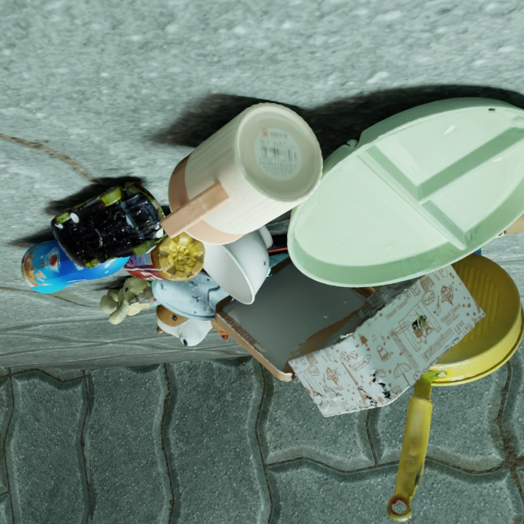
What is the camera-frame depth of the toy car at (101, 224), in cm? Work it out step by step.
Opposite edges: (64, 251), (159, 204)
True span across the view ≈ 10.7 cm
Span in pixels = √((159 - 64)² + (251 - 204)²) = 106 px
Focal length ≈ 710 px
Distance from the camera = focal length × true span / span in pixels = 710 × 10.7 / 106 = 71.7 cm
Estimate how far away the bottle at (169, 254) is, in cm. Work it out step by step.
Opposite edges: (137, 277), (202, 242)
True span across the view ≈ 8.7 cm
Span in pixels = √((202 - 137)² + (277 - 242)²) = 74 px
Distance from the camera = focal length × true span / span in pixels = 710 × 8.7 / 74 = 83.5 cm
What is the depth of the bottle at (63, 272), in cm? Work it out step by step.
Opposite edges: (30, 287), (128, 256)
True span across the view ≈ 12.0 cm
Span in pixels = √((128 - 30)² + (287 - 256)²) = 103 px
Distance from the camera = focal length × true span / span in pixels = 710 × 12.0 / 103 = 82.7 cm
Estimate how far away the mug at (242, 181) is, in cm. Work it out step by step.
Opposite edges: (168, 235), (308, 125)
True span across the view ≈ 13.7 cm
Span in pixels = √((308 - 168)² + (235 - 125)²) = 178 px
Distance from the camera = focal length × true span / span in pixels = 710 × 13.7 / 178 = 54.6 cm
